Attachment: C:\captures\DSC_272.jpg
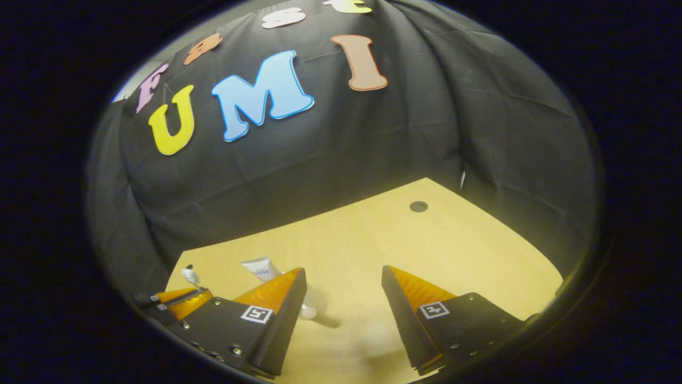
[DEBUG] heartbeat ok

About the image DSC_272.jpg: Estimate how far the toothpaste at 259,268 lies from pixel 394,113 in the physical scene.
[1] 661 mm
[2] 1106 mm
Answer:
[1] 661 mm
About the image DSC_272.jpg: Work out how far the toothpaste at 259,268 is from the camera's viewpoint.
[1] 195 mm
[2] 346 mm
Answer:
[1] 195 mm
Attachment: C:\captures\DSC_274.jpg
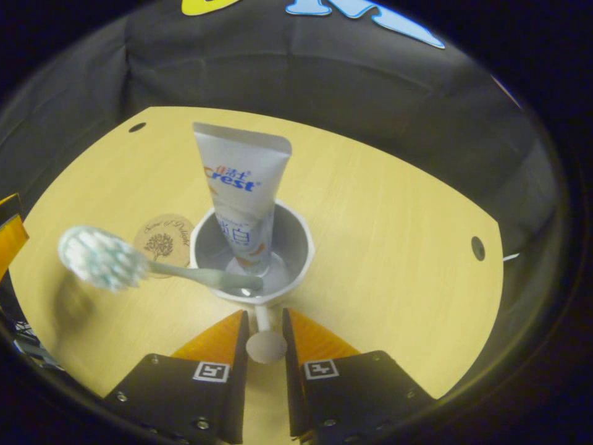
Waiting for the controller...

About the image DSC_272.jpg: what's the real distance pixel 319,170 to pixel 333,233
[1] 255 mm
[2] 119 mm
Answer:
[1] 255 mm
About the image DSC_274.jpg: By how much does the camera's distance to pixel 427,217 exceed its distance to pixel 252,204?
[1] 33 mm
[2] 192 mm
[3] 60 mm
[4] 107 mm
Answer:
[2] 192 mm
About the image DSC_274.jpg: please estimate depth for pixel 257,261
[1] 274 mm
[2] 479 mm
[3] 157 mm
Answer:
[3] 157 mm
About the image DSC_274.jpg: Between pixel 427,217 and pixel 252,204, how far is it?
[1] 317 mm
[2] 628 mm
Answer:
[1] 317 mm
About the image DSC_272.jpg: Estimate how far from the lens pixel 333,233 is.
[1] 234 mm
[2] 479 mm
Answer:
[2] 479 mm
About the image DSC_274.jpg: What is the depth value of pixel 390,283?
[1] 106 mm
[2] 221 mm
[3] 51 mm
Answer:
[2] 221 mm
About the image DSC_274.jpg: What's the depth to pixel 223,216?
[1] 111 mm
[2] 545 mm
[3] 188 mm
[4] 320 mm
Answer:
[1] 111 mm
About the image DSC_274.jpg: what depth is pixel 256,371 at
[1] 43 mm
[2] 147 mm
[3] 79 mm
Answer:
[2] 147 mm
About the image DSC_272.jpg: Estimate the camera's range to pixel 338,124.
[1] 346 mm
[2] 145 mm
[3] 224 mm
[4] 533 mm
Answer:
[4] 533 mm
